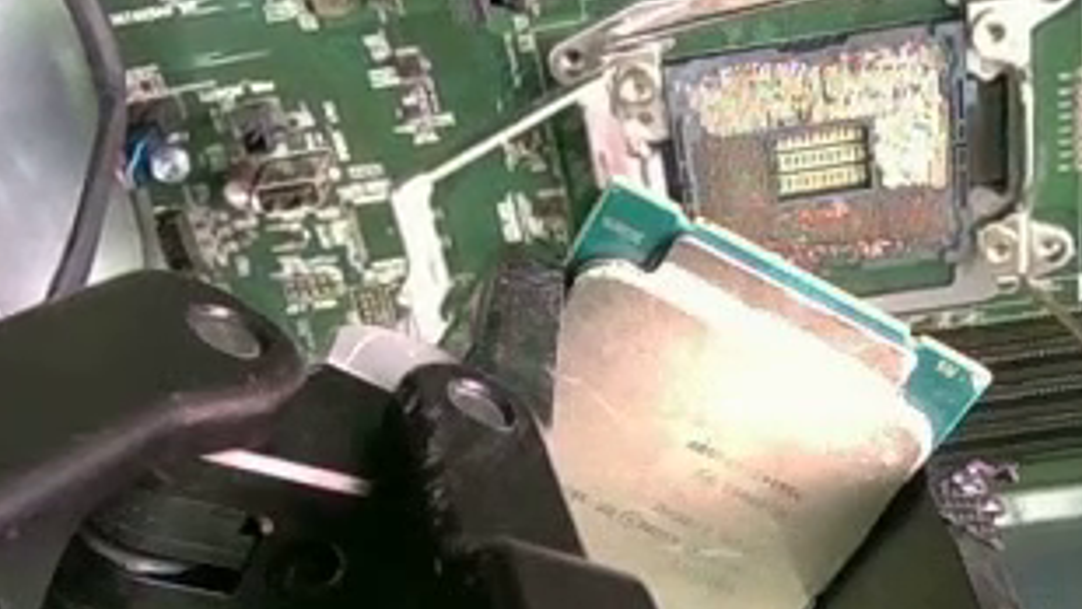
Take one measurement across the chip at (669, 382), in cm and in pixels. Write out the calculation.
True span ≈ 4.1 cm
Endpoints: (563, 296), (860, 536)
Span in pixels = √((860 - 563)² + (536 - 296)²) = 382 px
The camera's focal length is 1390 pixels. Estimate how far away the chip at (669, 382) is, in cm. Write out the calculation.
Depth = focal length · true span / span in pixels = 1390 · 4.1 / 382 = 14.9 cm
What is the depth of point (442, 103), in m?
0.282
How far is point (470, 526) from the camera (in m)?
0.101
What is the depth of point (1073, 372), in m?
0.315
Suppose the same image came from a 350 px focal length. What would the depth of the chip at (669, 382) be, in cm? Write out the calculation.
Depth = focal length · true span / span in pixels = 350 · 4.1 / 382 = 3.8 cm
